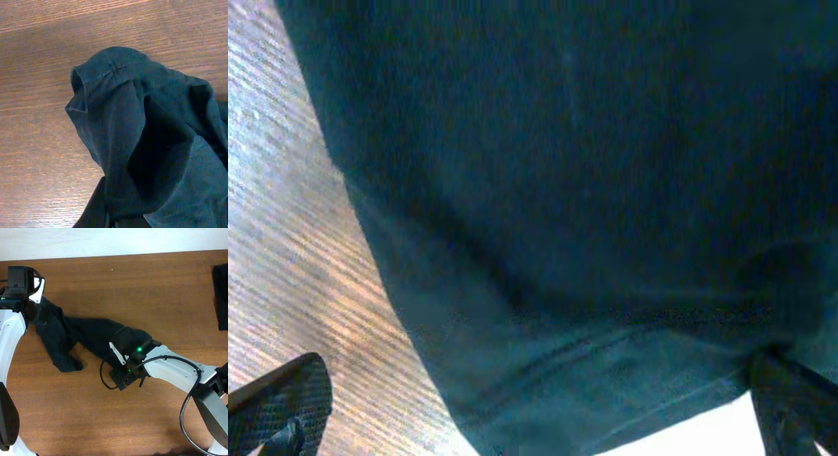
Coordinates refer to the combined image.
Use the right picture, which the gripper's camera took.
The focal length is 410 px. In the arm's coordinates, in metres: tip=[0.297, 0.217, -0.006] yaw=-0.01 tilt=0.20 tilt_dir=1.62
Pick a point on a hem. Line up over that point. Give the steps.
Hem: at (605, 367)
Where the gripper would land: (525, 369)
Error right in the image ≈ 0.019 m
Error up in the image ≈ 0.001 m
Image right, in the arm's axes = (cos(yaw), sin(yaw)) = (cos(-0.01), sin(-0.01)) = (1.000, -0.010)
Image up, in the arm's axes = (-sin(yaw), cos(yaw)) = (0.010, 1.000)
Move = error right × image right + error up × image up = 0.019 × (1.000, -0.010) + 0.001 × (0.010, 1.000) = (0.019, 0.001) m
Target = tip + move = (0.297, 0.217) + (0.019, 0.001) = (0.316, 0.218) m
Distance to move = √(0.019² + 0.001²) = 0.019 m
Lined up before moving (within 0.02 m)? 0.019 < 0.02, so yes
